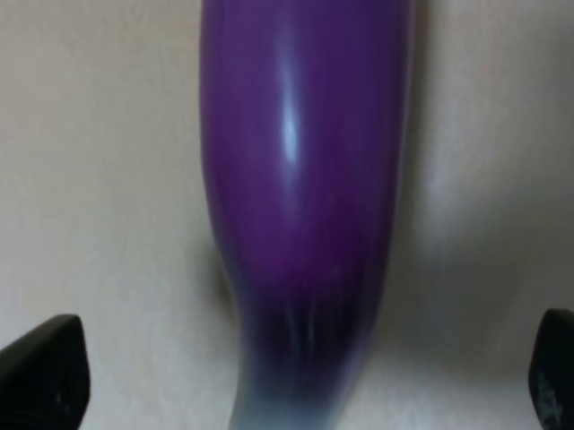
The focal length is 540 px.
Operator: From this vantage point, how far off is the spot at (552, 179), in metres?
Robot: 0.169 m
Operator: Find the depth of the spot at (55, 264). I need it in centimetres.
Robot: 18.1 cm
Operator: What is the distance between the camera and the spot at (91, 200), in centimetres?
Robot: 17.5 cm
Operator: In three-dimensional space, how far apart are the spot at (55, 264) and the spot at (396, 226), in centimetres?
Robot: 11.2 cm
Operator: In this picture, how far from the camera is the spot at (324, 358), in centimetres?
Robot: 13.5 cm
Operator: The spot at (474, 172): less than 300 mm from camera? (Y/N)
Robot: Y
